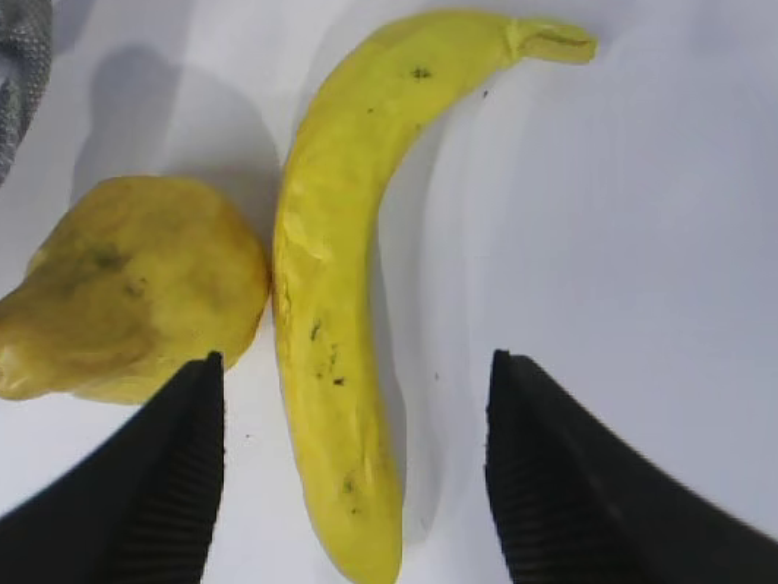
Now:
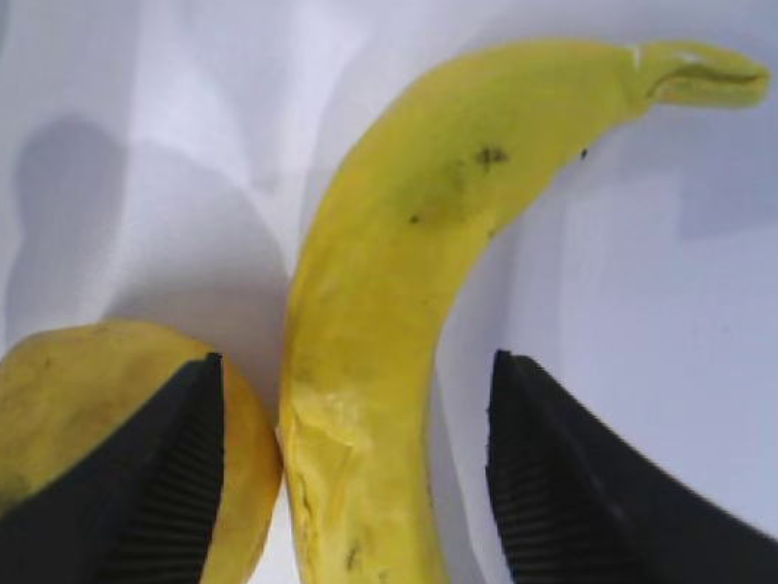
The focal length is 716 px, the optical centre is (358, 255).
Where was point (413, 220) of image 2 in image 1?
[369, 110]
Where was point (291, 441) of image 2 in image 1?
[281, 253]
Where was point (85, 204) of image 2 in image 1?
[144, 105]
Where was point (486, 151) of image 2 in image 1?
[418, 70]
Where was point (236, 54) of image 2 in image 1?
[258, 11]
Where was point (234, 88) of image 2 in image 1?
[255, 33]
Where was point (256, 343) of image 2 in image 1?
[253, 210]
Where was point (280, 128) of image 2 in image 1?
[283, 61]
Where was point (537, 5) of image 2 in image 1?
out of view
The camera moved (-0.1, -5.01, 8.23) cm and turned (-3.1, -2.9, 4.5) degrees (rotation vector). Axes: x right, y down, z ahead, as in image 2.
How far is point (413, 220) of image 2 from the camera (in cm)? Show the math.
In image 1: (369, 110)
Lens distortion: small
With the camera's turn undone = (369, 110) rotated by (3.1, 2.9, -4.5) degrees = (393, 67)
Shift in y = 67 - 220 = -153 px
Pixels from centre = 67 - 255 = -188 px
Depth = (focal length * move down - pixels from centre * move ahead) / shift = (716 * (-5.01) - (-188) * 8.23) / (-153) = (-3587.16 - (-1547.24)) / (-153) = -2039.92 / (-153) = 13.3 cm
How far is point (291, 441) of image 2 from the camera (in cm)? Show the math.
In image 1: (281, 253)
Lens distortion: small
With the camera's turn undone = (281, 253) rotated by (3.1, 2.9, -4.5) degrees = (316, 219)
Shift in y = 219 - 441 = -222 px
Pixels from centre = 219 - 255 = -36 px
Depth = (focal length * move down - pixels from centre * move ahead) / shift = (716 * (-5.01) - (-36) * 8.23) / (-222) = (-3587.16 - (-296.28)) / (-222) = -3290.88 / (-222) = 14.8 cm
